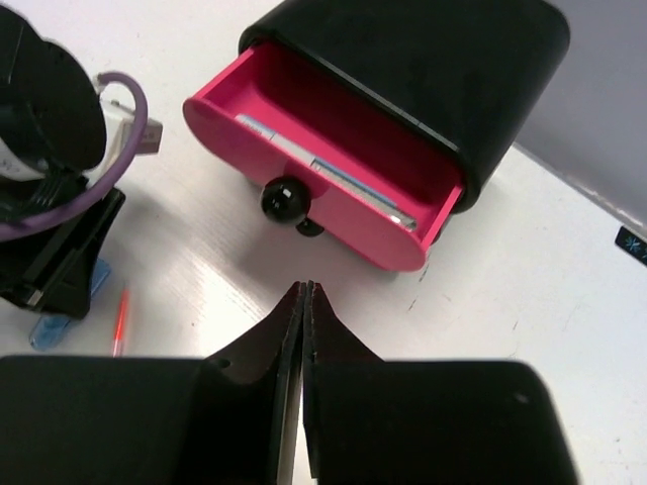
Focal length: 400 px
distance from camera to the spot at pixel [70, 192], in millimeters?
249 millimeters
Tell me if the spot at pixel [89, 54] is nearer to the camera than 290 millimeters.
No
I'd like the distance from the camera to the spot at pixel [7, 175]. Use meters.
0.179 meters
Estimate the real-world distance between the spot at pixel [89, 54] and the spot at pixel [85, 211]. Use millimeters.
287 millimeters
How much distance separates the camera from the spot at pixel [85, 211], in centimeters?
26.9 centimeters
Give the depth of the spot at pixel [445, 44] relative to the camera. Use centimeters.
27.3 centimeters
